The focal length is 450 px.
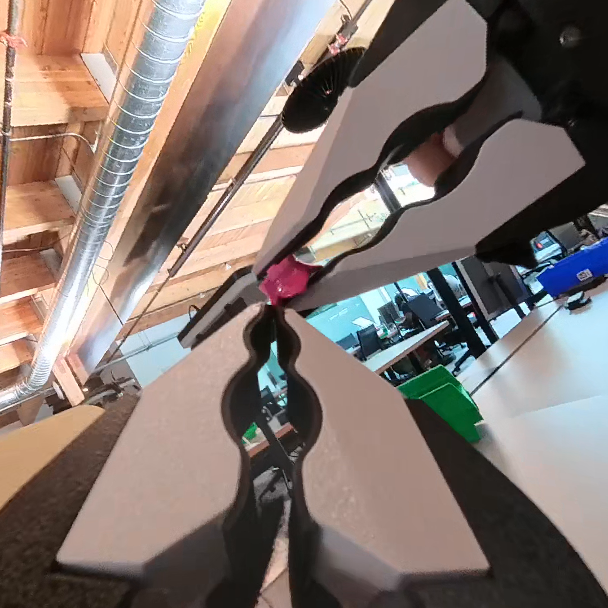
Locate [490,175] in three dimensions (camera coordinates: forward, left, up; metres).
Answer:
(0.151, -0.056, 0.037)

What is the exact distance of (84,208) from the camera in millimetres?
3243

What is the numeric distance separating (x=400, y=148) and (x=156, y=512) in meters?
0.145

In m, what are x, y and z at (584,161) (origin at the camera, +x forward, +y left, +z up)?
(0.153, -0.084, 0.041)

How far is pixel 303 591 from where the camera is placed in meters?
0.490

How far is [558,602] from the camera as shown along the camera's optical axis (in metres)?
0.059

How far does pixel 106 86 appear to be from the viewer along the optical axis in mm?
3035

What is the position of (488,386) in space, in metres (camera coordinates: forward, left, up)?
(1.163, -0.457, -0.222)

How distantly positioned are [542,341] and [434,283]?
0.563 metres

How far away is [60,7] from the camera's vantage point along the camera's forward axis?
105.89 inches

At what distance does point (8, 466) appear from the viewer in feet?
1.977

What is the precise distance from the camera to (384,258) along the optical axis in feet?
0.485

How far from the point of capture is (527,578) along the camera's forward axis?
6.1 cm

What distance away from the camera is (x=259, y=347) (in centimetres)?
12.1
